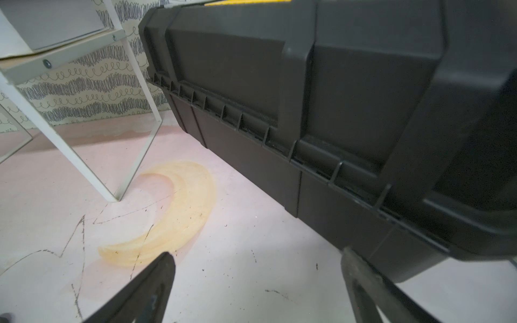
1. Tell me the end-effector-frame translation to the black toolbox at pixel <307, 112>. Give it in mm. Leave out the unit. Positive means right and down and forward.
(32, -61, 53)
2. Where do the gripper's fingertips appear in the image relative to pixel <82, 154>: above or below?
below
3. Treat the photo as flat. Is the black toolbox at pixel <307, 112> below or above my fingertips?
above
